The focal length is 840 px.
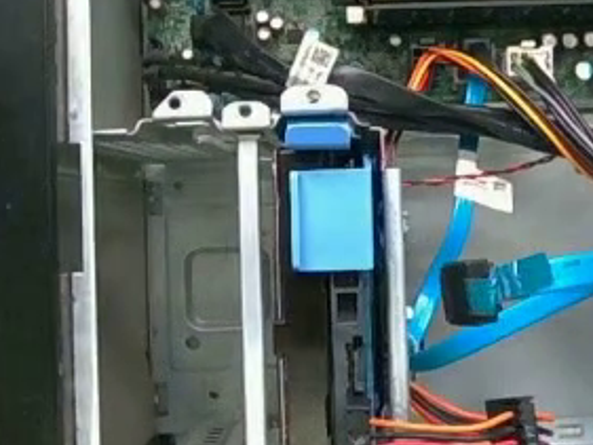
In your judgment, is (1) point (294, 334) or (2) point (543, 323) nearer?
(1) point (294, 334)

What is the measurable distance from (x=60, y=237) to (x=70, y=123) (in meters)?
0.028

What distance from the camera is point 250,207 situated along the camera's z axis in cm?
22.1

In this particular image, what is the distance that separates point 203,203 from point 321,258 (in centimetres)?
16.5

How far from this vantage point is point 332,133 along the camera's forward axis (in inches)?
8.27

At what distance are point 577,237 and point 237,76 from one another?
6.75 inches

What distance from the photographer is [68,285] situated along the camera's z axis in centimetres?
20.9

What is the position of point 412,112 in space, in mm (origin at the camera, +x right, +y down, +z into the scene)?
(41, -39, 292)

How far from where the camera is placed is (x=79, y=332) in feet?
0.690

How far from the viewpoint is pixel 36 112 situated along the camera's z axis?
8.01 inches

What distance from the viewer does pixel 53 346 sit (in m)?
0.205

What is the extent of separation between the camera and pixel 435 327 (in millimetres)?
351

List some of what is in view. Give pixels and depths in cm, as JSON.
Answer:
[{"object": "disk", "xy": [330, 218], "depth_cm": 21.6}]

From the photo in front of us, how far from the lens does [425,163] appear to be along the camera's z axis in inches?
12.33

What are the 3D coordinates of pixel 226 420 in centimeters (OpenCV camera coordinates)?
(-2.9, 8.4, 36.7)

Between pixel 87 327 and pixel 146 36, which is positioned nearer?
pixel 87 327

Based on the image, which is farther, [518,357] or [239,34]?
[518,357]
